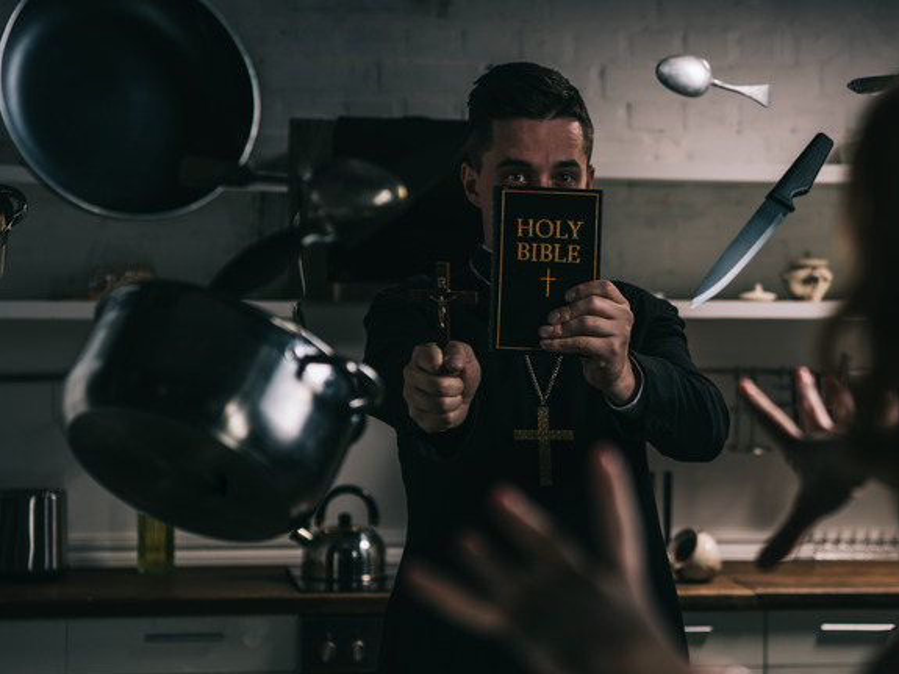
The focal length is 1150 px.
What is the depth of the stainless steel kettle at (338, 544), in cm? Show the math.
Edge pixels: (338, 485), (338, 591)
Actual span ≈ 24.7 cm
Apparent span = 591 - 485 = 106 px
Distance from the camera = focal length · actual span / apparent span = 1150 · 24.7 / 106 = 268.0 cm
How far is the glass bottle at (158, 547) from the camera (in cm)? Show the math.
Edge pixels: (146, 514), (146, 574)
Actual span ≈ 15.2 cm
Apparent span = 574 - 514 = 60 px
Distance from the camera = focal length · actual span / apparent span = 1150 · 15.2 / 60 = 291.3 cm
